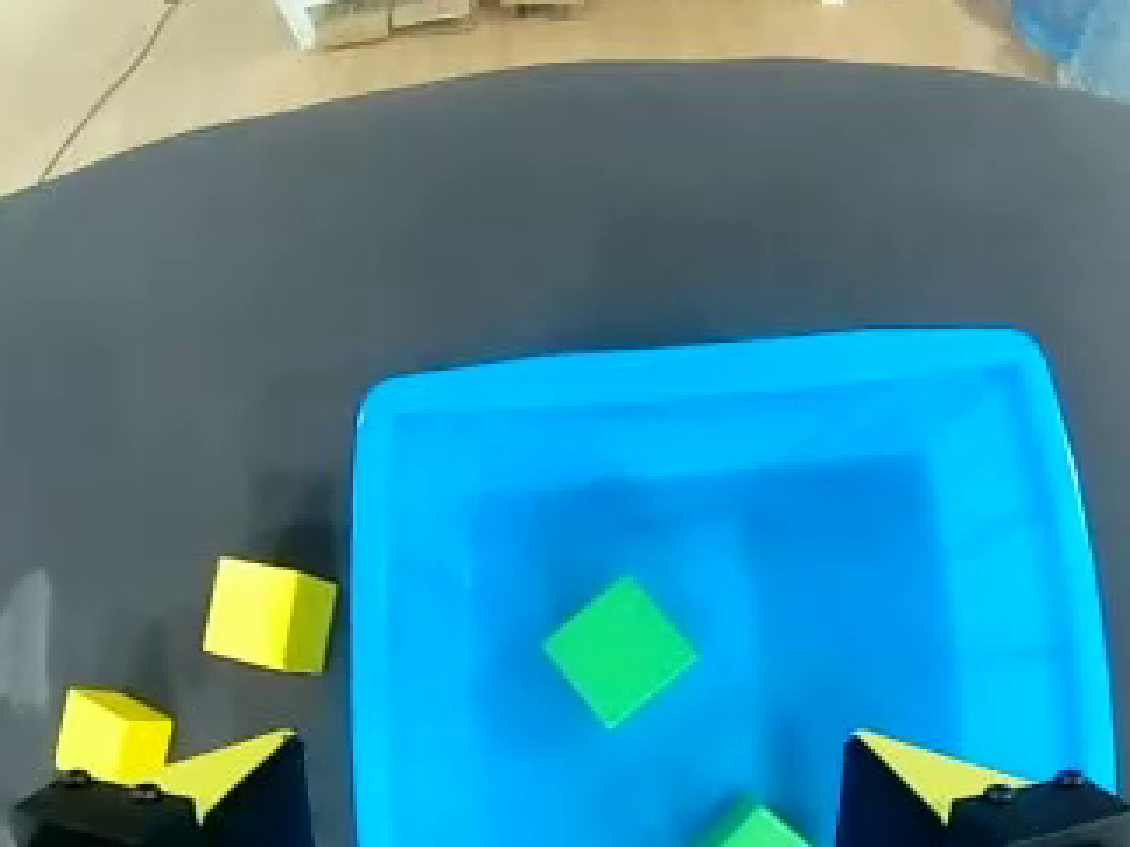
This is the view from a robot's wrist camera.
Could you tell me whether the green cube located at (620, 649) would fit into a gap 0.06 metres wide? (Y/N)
Y

